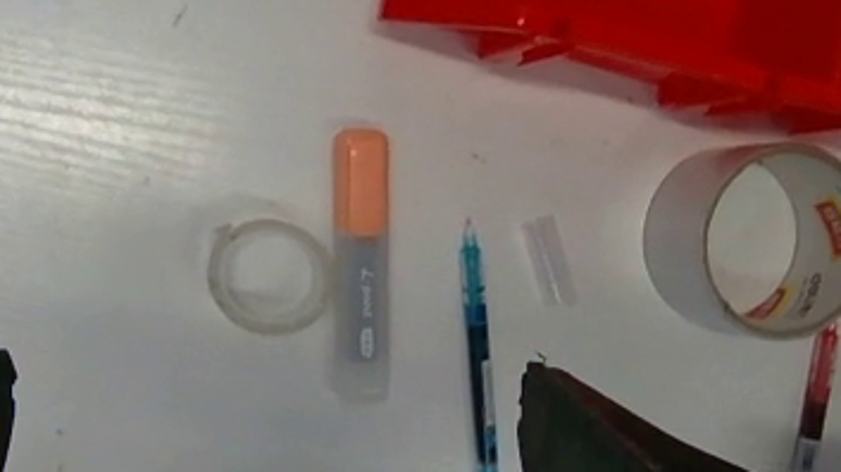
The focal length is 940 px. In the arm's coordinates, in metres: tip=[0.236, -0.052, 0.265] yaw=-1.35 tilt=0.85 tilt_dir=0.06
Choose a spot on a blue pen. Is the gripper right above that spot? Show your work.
Blue pen: pixel (480, 365)
Spot straight below the gripper: (176, 281)
Gap right in the image ~ 0.135 m
Gap up in the image ~ -0.037 m
Image right, in the arm's axes = (cos(yaw), sin(yaw)) = (cos(-1.35), sin(-1.35)) = (0.219, -0.976)
Image up, in the arm's axes = (-sin(yaw), cos(yaw)) = (0.976, 0.219)
Move = gap right * image right + gap up * image up = 0.135 * (0.219, -0.976) + (-0.037) * (0.976, 0.219) = (-0.007, -0.140) m
New position = tip + move = (0.236, -0.052) + (-0.007, -0.140) = (0.229, -0.192) m
Distance to move = sqrt((-0.007)**2 + (-0.140)**2) = 0.140 m
Lined up (within 0.02 m)? 0.140 >= 0.02, so no
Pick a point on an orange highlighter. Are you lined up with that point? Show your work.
Orange highlighter: pixel (358, 146)
Spot straight below the gripper: (176, 281)
Gap right in the image ~ 0.076 m
Gap up in the image ~ 0.058 m
Image right, in the arm's axes = (cos(yaw), sin(yaw)) = (cos(-1.35), sin(-1.35)) = (0.219, -0.976)
Image up, in the arm's axes = (-sin(yaw), cos(yaw)) = (0.976, 0.219)
Move = gap right * image right + gap up * image up = 0.076 * (0.219, -0.976) + 0.058 * (0.976, 0.219) = (0.073, -0.061) m
New position = tip + move = (0.236, -0.052) + (0.073, -0.061) = (0.309, -0.113) m
Distance to move = sqrt(0.073**2 + (-0.061)**2) = 0.095 m
Lined up (within 0.02 m)? 0.095 >= 0.02, so no
